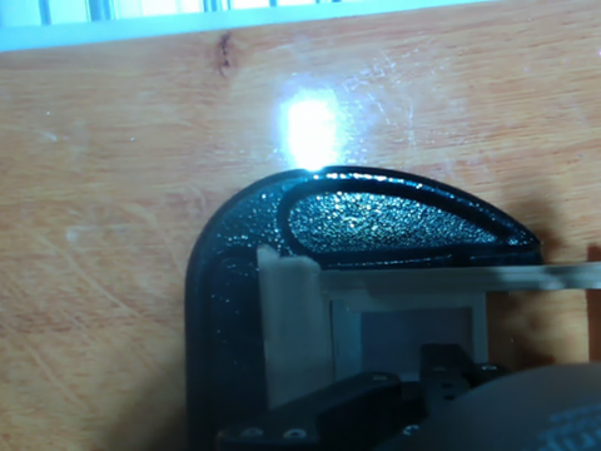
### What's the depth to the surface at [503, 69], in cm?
23.3 cm.

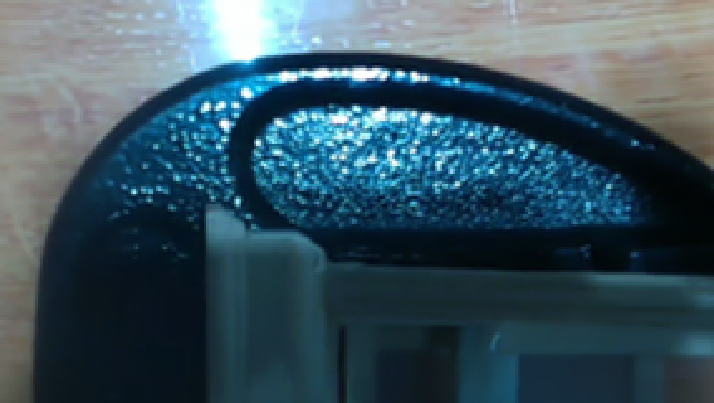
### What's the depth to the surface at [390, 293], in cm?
20.9 cm.

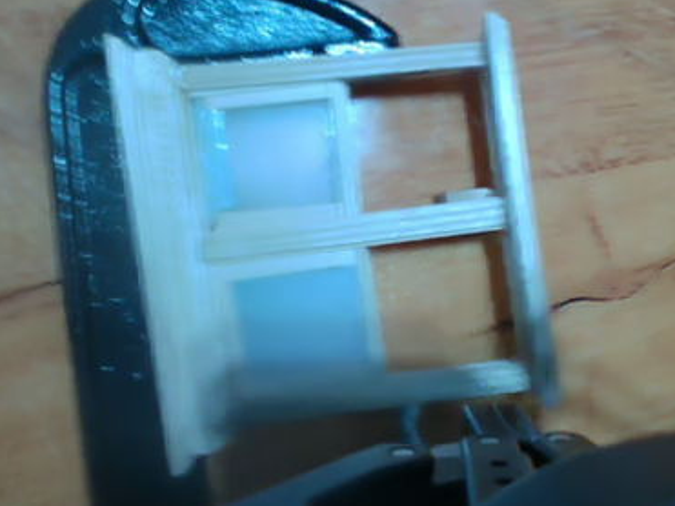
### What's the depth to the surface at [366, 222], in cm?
31.2 cm.

